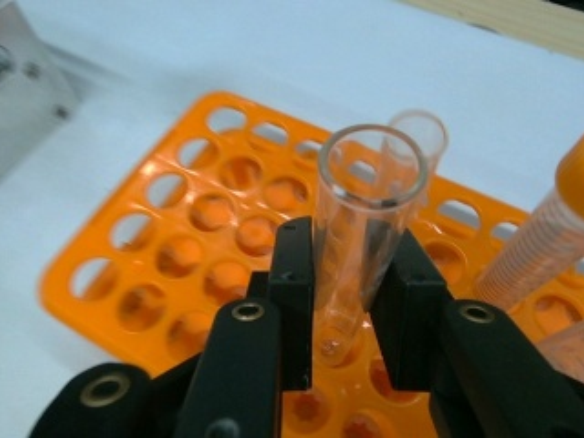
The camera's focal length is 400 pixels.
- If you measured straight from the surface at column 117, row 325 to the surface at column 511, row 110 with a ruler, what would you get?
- 25.3 cm
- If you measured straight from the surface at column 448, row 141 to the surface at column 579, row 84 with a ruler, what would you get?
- 11.1 cm
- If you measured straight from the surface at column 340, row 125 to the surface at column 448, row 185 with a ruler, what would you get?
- 9.9 cm
